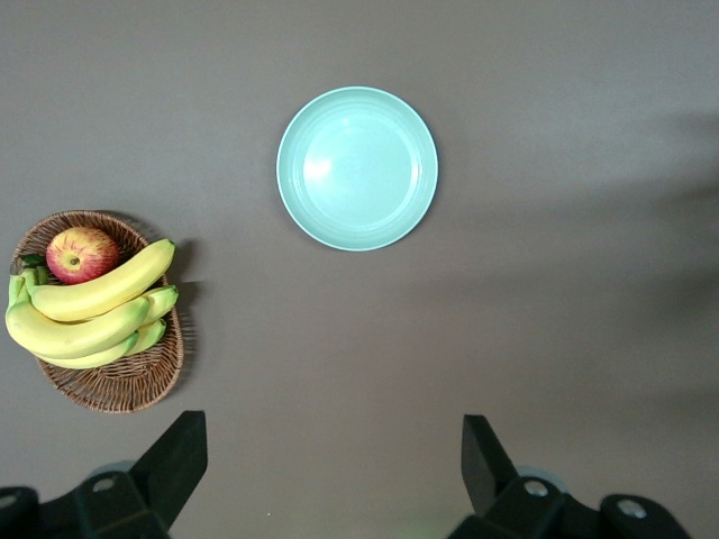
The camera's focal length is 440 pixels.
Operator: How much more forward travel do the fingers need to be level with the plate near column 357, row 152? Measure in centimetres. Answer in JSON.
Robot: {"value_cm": 40.4}
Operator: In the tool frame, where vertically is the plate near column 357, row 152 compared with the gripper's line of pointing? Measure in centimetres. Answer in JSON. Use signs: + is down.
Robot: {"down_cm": -18.2}
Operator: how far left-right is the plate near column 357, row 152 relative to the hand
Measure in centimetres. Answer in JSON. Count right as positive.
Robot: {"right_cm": 0.3}
